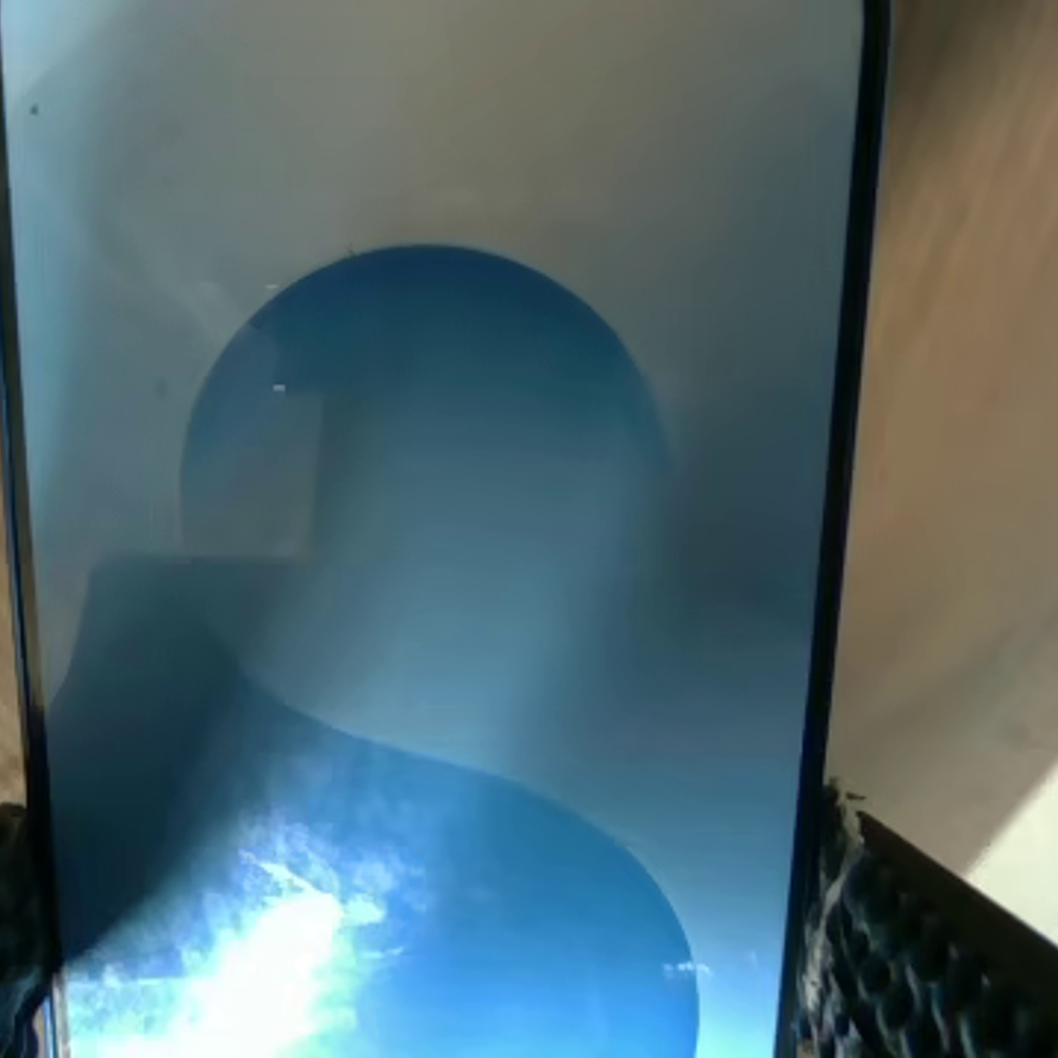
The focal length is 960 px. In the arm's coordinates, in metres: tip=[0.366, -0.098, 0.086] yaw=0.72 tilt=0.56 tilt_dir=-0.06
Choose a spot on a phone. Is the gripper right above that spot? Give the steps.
Phone: pixel (430, 251)
Going straight down, the gripper lands at: (424, 868)
Error right in the image ≈ 0.011 m
Error up in the image ≈ 0.055 m
Image right, in the arm's axes = (cos(yaw), sin(yaw)) = (cos(0.72), sin(0.72)) = (0.752, 0.659)
Image up, in the arm's axes = (-sin(yaw), cos(yaw)) = (-0.659, 0.752)
Move = error right × image right + error up × image up = 0.011 × (0.752, 0.659) + 0.055 × (-0.659, 0.752) = (-0.028, 0.049) m
Goal = tip + move = (0.366, -0.098) + (-0.028, 0.049) = (0.338, -0.049) m
Distance to move = √((-0.028)² + 0.049²) = 0.056 m
Lined up (within 0.02 m)? 0.056 ≥ 0.02, so no
